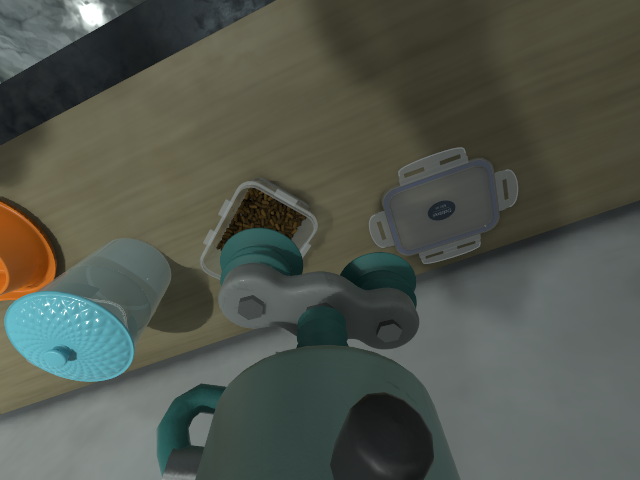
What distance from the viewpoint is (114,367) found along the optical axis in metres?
0.35

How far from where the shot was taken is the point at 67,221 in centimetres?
43.0

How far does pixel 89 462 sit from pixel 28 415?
0.913 feet

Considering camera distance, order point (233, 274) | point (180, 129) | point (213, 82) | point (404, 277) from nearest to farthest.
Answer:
point (233, 274) → point (404, 277) → point (213, 82) → point (180, 129)

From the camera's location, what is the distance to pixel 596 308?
0.34 metres

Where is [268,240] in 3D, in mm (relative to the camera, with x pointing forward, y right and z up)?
(122, -19, 0)

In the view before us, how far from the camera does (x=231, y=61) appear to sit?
1.130 ft

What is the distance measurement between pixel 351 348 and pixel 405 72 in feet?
1.18

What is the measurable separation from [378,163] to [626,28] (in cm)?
28.0

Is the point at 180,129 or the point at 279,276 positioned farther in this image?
the point at 180,129

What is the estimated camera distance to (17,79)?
78.0 cm

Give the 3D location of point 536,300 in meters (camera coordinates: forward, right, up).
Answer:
(0.379, 0.252, -0.071)

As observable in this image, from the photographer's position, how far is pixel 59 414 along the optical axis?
0.57 m

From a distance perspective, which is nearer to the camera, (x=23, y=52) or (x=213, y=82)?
(x=213, y=82)

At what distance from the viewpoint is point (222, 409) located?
6.4 cm

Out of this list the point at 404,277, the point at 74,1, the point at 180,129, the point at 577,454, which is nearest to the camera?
the point at 404,277

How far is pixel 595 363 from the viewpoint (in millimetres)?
299

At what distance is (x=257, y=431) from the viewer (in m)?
0.05

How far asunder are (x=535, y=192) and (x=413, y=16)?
0.26 meters

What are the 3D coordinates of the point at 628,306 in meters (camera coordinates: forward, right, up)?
(0.331, 0.314, -0.068)

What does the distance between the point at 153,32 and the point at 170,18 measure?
5.1cm

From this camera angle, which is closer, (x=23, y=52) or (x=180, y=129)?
(x=180, y=129)
